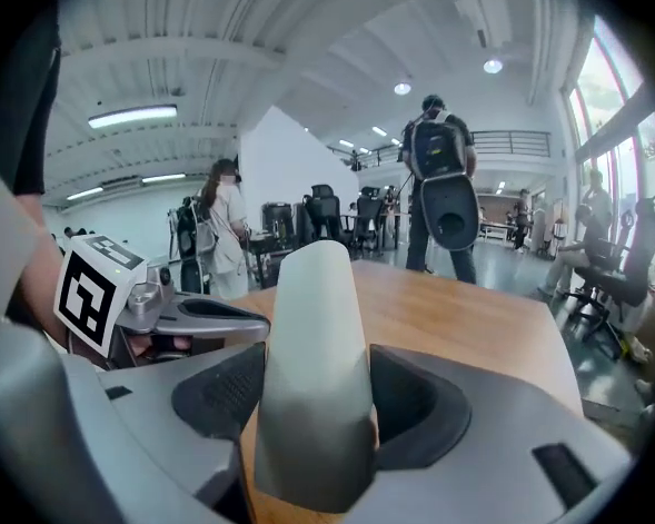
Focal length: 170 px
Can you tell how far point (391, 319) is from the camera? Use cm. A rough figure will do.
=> 46 centimetres
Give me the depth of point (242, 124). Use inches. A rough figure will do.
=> 88 inches
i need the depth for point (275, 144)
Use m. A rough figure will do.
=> 2.96 metres
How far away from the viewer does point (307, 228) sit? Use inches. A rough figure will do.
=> 147 inches
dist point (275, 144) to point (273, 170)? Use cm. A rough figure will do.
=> 60 centimetres
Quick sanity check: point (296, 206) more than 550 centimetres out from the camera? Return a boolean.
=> false
